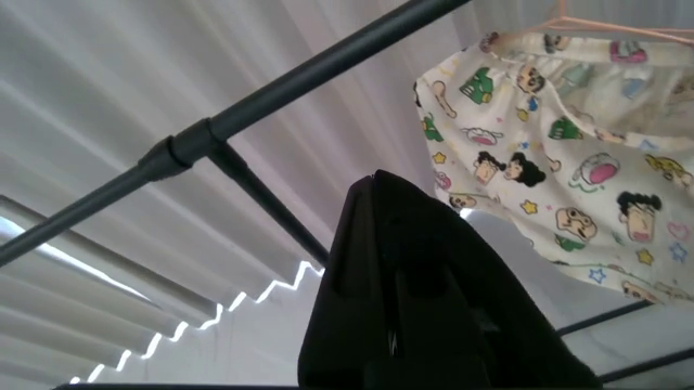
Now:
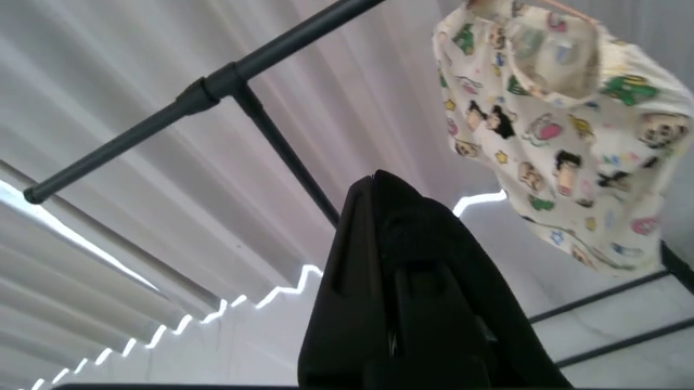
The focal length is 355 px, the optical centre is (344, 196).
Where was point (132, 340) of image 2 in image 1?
[127, 352]
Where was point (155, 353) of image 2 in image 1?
[151, 364]
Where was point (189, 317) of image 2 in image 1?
[184, 324]
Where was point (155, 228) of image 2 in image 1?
[143, 241]
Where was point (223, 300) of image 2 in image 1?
[219, 305]
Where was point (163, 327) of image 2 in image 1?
[158, 336]
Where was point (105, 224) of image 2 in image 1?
[89, 240]
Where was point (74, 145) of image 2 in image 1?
[47, 161]
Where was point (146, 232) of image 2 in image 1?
[134, 245]
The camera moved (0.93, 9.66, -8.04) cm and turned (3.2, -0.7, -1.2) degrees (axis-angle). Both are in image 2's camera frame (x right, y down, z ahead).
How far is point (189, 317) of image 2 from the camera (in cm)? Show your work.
Same point in image 1: (184, 324)
Lens distortion: small
Without the rotation = (184, 324) rotated by (-3.2, 0.7, 1.2) degrees = (183, 343)
Disparity in y = 343 - 317 = 26 px
Pixels from centre = 343 - 196 = 147 px
Depth = (focal length * move down - pixels from centre * move ahead) / disparity = (355 * 9.66 - 147 * (-8.04)) / 26 = (3429.3 - (-1181.88)) / 26 = 4611.18 / 26 = 177.4 cm
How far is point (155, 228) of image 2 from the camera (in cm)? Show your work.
Same point in image 1: (143, 241)
Lens distortion: small
Without the rotation = (143, 241) rotated by (-3.2, 0.7, 1.2) degrees = (146, 257)
Disparity in y = 257 - 228 = 29 px
Pixels from centre = 257 - 196 = 61 px
Depth = (focal length * move down - pixels from centre * move ahead) / disparity = (355 * 9.66 - 61 * (-8.04)) / 29 = (3429.3 - (-490.44)) / 29 = 3919.74 / 29 = 135.2 cm
